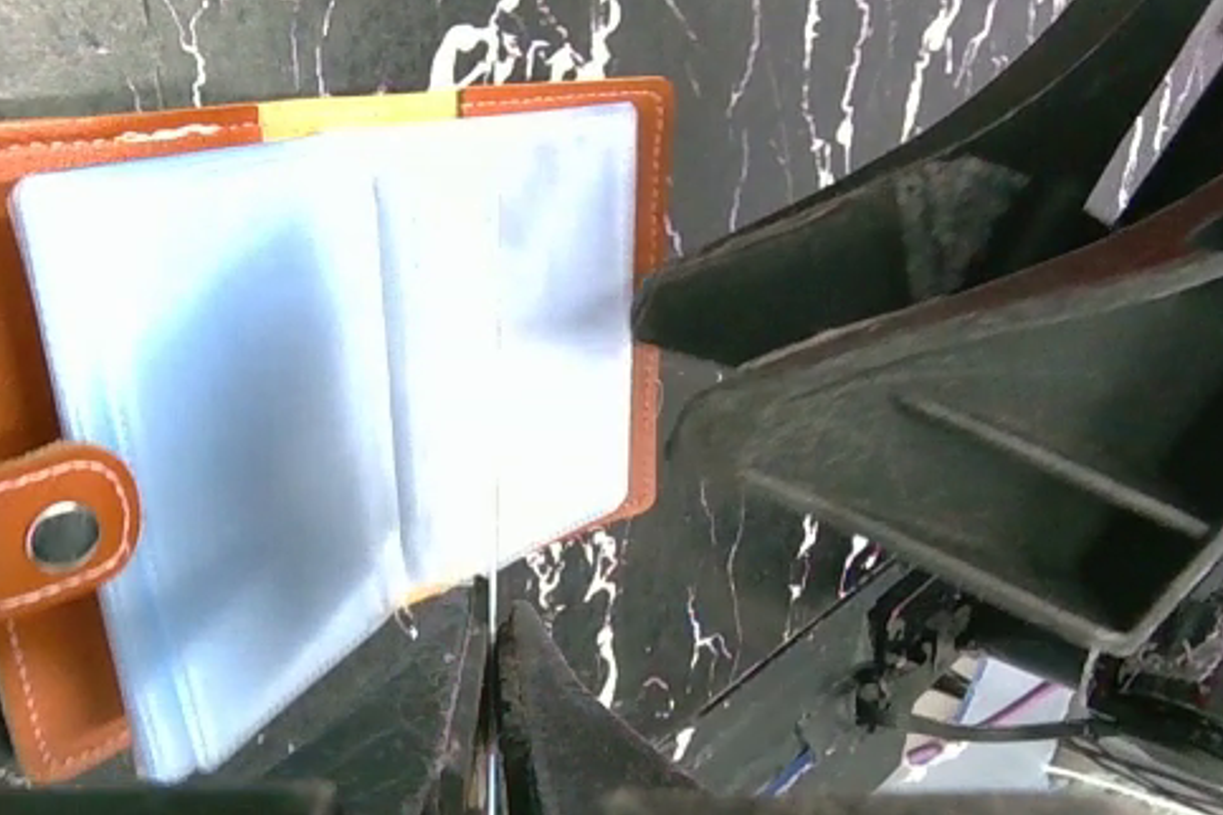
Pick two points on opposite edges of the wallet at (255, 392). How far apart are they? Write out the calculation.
Actual size ≈ 9.9 cm
Edges: (237, 106), (276, 710)
Size in the image = √((276 - 237)² + (710 - 106)²) = 605 px
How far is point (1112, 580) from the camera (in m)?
0.158
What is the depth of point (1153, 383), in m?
0.145
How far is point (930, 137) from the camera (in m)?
0.191
